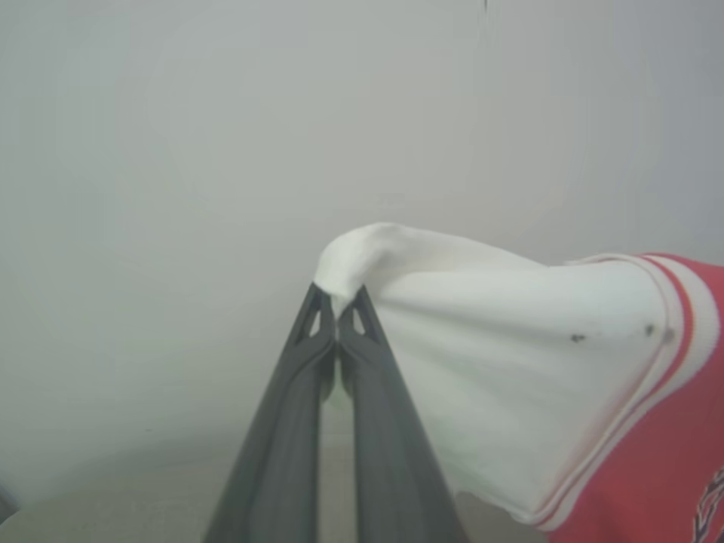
In the depth comparison of the spot at (141, 140) and the spot at (640, 118), the closer one is the spot at (141, 140).
The vector from the spot at (106, 176) to the spot at (370, 63) has a length of 32.7 cm.
The distance of the spot at (141, 140) from the spot at (640, 118) is about 62.1 cm.
Of the two, the spot at (370, 63) and the spot at (683, 210), the one nearest the camera is the spot at (370, 63).
The Euclidean distance from the spot at (305, 263) to the spot at (556, 117) measures 37.0 cm.
